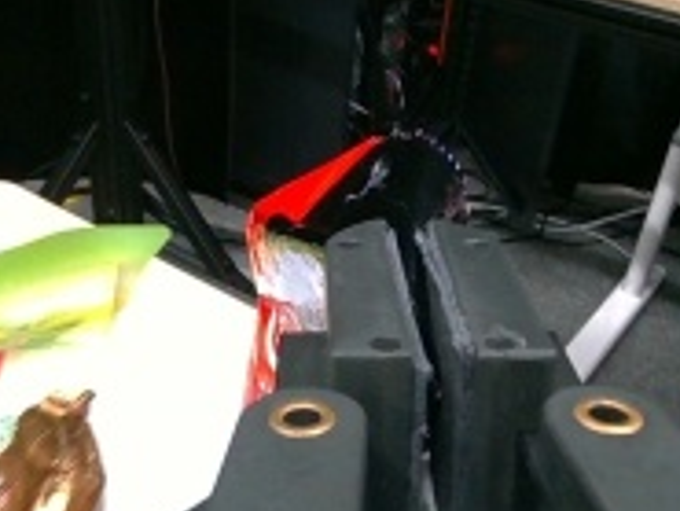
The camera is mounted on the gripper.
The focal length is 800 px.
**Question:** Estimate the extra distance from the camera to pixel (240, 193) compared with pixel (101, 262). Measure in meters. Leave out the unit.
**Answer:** 1.61

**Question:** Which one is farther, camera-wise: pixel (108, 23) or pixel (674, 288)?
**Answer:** pixel (674, 288)

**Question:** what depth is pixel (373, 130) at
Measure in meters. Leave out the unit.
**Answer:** 1.86

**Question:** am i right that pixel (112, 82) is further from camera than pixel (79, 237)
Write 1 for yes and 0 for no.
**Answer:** 1

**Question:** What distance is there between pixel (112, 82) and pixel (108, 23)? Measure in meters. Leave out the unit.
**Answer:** 0.11

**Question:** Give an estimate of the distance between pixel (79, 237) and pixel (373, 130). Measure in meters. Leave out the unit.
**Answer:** 1.61

